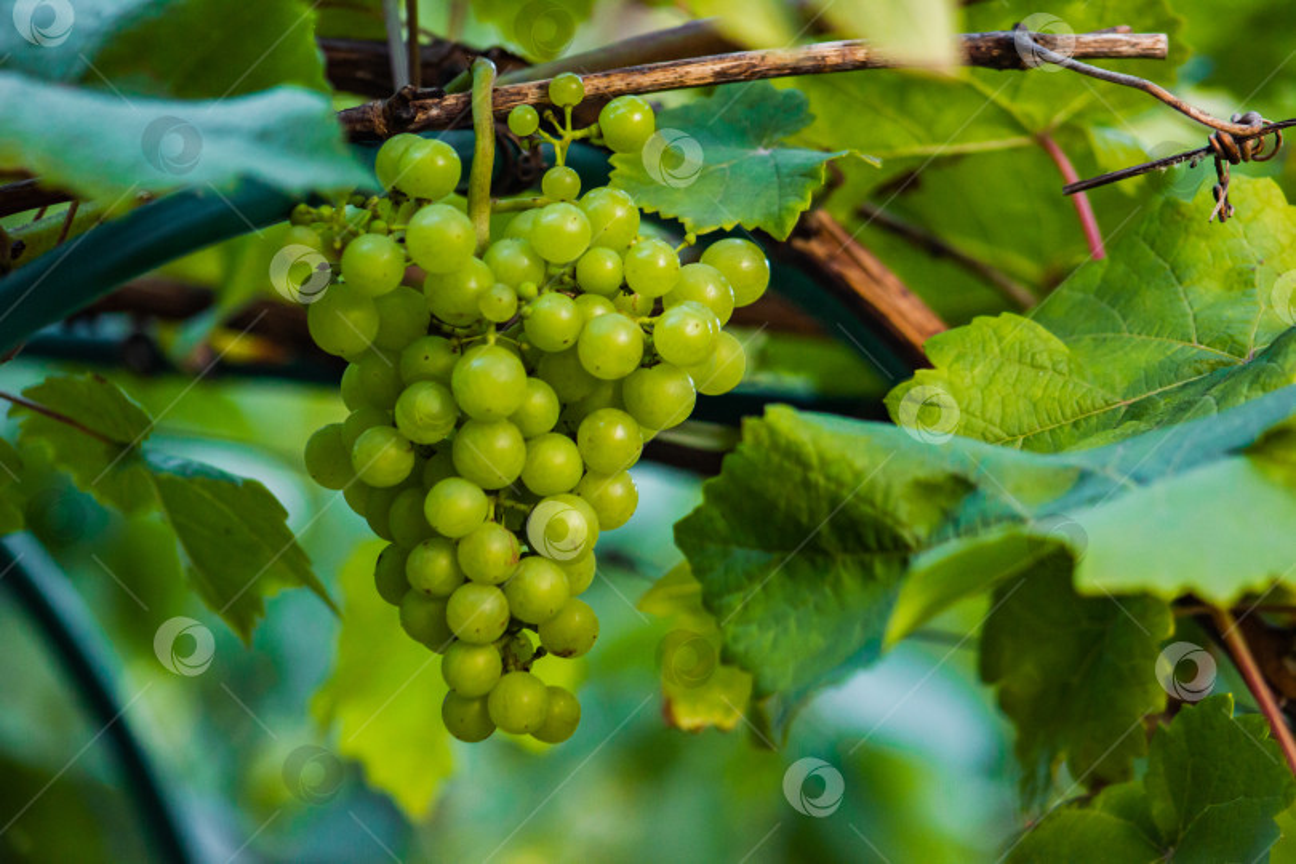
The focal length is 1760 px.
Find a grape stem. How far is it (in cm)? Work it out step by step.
Pixel: (482, 151)
Opposite edges: (480, 253), (482, 58)
Apparent size = √((482 - 480)² + (253 - 58)²) = 195 px
Real size ≈ 4.6 cm
Depth = focal length · real size / apparent size = 1760 · 4.6 / 195 = 41.5 cm
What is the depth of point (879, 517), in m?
0.413
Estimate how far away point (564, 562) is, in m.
0.422
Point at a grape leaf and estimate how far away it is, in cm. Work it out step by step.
Pixel: (183, 493)
Opposite edges: (29, 388), (330, 605)
Apparent size = √((330 - 29)² + (605 - 388)²) = 371 px
Real size ≈ 10.9 cm
Depth = focal length · real size / apparent size = 1760 · 10.9 / 371 = 51.7 cm
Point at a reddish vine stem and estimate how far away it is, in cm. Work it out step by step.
Pixel: (716, 71)
Opposite edges: (338, 116), (1164, 39)
Apparent size = √((1164 - 338)² + (116 - 39)²) = 830 px
Real size ≈ 20.8 cm
Depth = focal length · real size / apparent size = 1760 · 20.8 / 830 = 44.1 cm
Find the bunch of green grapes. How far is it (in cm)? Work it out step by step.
Pixel: (511, 397)
Opposite edges: (468, 738), (554, 80)
Apparent size = √((554 - 468)² + (738 - 80)²) = 664 px
Real size ≈ 15.6 cm
Depth = focal length · real size / apparent size = 1760 · 15.6 / 664 = 41.3 cm
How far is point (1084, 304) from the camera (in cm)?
50.6
